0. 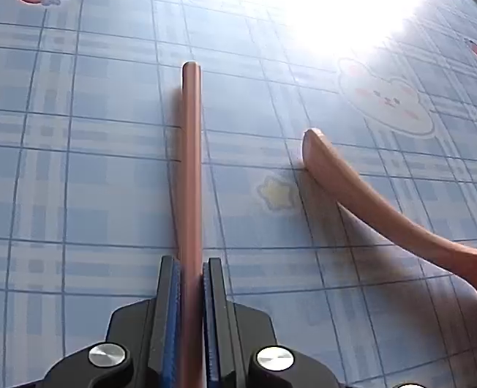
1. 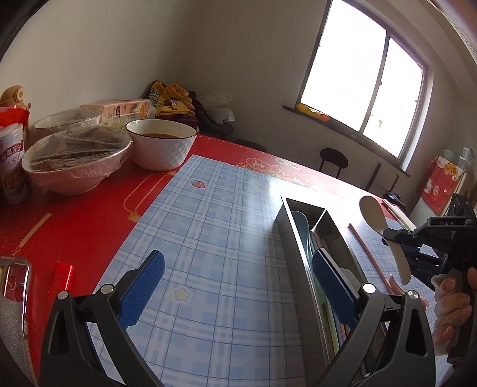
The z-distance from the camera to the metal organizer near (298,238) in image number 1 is 20.7 centimetres.
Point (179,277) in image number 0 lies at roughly 11.9 centimetres from the camera.
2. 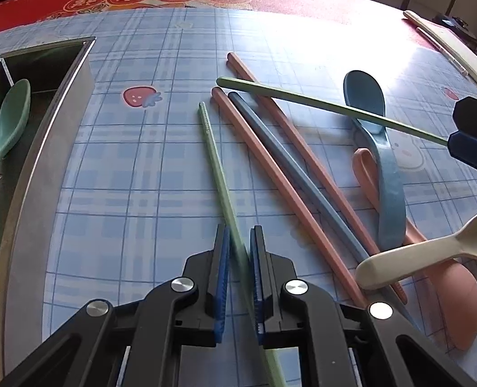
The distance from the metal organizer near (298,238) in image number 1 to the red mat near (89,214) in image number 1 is 26.8 centimetres.
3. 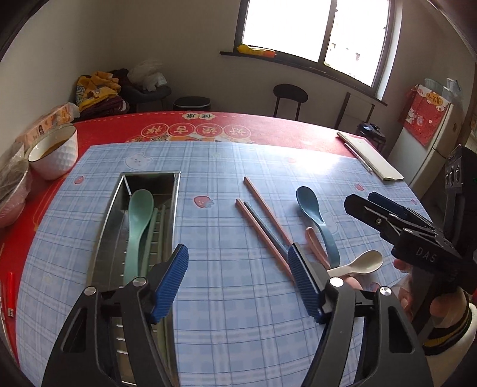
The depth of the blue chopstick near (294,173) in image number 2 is 15.6 centimetres.
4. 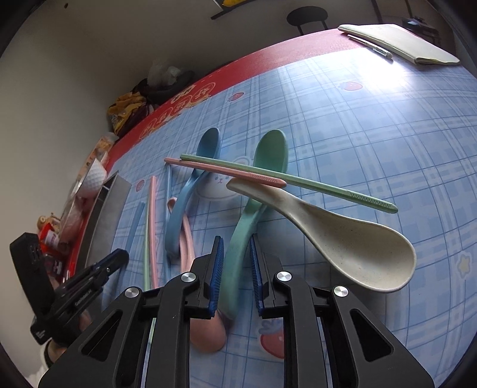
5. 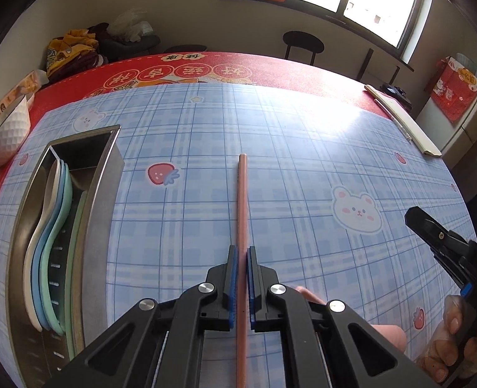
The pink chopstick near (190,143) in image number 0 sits 15.5 centimetres from the camera.
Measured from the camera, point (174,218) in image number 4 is 16.2 centimetres away.
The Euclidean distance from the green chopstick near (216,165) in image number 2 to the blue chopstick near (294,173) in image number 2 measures 4.5 centimetres.
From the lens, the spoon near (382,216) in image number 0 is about 16.3 centimetres away.
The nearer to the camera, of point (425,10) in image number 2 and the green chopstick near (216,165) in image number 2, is the green chopstick near (216,165) in image number 2.
